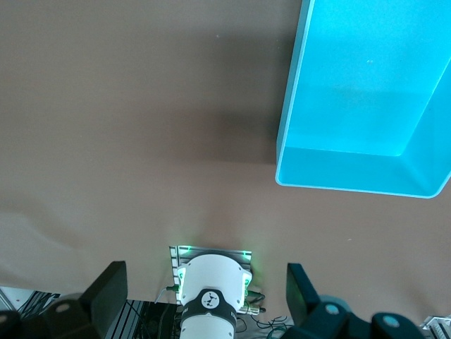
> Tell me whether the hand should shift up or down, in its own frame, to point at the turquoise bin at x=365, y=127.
It's up in the gripper's frame.
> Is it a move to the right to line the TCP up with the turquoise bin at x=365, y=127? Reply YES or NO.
YES
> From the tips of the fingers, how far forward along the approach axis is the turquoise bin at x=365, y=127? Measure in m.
About 0.292 m, forward only.
